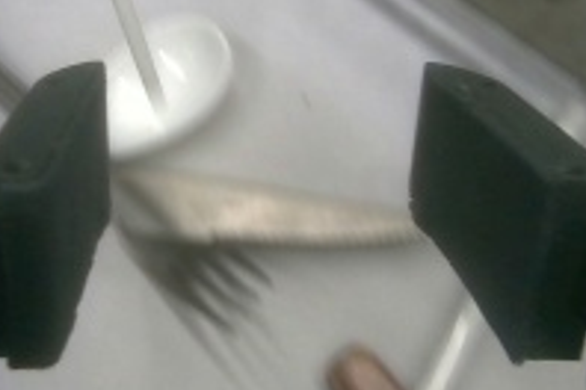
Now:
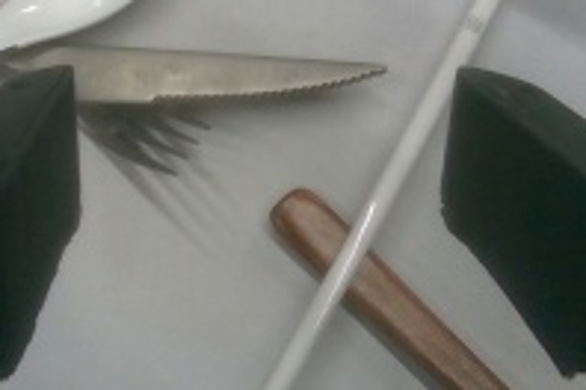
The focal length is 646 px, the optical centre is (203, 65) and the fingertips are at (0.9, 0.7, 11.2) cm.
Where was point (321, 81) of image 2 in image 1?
[382, 229]
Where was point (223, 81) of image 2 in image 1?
[280, 220]
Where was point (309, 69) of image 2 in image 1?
[369, 214]
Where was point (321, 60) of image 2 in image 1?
[381, 206]
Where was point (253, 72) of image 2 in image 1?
[311, 213]
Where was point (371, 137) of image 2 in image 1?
[432, 294]
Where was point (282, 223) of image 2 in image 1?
[338, 382]
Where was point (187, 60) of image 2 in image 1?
[245, 194]
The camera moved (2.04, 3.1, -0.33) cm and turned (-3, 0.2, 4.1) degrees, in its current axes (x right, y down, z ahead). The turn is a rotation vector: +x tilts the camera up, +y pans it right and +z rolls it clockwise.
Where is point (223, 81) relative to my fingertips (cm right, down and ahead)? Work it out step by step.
Match in image 1: (280, 220)
Lens distortion: small
Corrected for the turn = (280, 220) rotated by (3, -0.2, -4.1) degrees = (286, 179)
Disparity in y = 179 − 81 = 98 px
Pixels from centre = 179 − 65 = 114 px
Depth = (focal length × move down − pixels from centre × move ahead) / disparity = (646 × 3.1 − 114 × (-0.33)) / 98 = (2002.6 − (-37.62)) / 98 = 2040.22 / 98 = 20.8 cm
Right of the camera = (x − centre x) × depth / focal length = (223 − 203) × 20.8 / 646 = 0.6 cm
Down from the camera = (y − centre y) × depth / focal length = (81 − 65) × 20.8 / 646 = 0.5 cm
Offset = (right, down, depth) − fingertips = (0.6, 0.5, 20.8) − (0.9, 0.7, 11.2) = (-0.3, -0.2, 9.6) cm
Would closing now pinch that exact spot? no
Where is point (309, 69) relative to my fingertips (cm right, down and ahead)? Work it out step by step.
Match in image 1: (369, 214)
Lens distortion: small
Corrected for the turn = (369, 214) rotated by (3, -0.2, -4.1) degrees = (374, 167)
Disparity in y = 167 − 69 = 98 px
Pixels from centre = 167 − 65 = 102 px
Depth = (focal length × move down − pixels from centre × move ahead) / disparity = (646 × 3.1 − 102 × (-0.33)) / 98 = (2002.6 − (-33.66)) / 98 = 2036.26 / 98 = 20.8 cm
Right of the camera = (x − centre x) × depth / focal length = (309 − 203) × 20.8 / 646 = 3.4 cm
Down from the camera = (y − centre y) × depth / focal length = (69 − 65) × 20.8 / 646 = 0.1 cm
Offset = (right, down, depth) − fingertips = (3.4, 0.1, 20.8) − (0.9, 0.7, 11.2) = (2.5, -0.6, 9.6) cm
Would closing now pinch that exact spot? no
